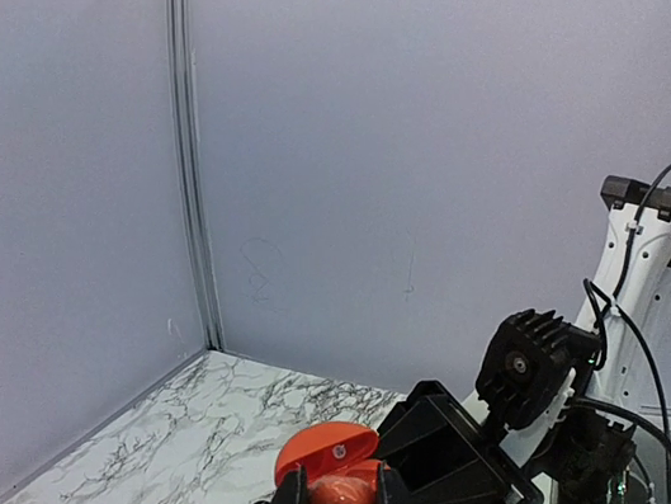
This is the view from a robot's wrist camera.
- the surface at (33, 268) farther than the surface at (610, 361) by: 26 centimetres
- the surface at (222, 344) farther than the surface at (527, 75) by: 41 centimetres
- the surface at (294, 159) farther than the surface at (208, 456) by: 17 centimetres
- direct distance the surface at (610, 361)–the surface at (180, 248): 79 centimetres
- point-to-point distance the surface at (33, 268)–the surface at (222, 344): 49 centimetres
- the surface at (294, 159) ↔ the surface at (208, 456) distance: 52 centimetres
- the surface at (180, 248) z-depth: 85 centimetres
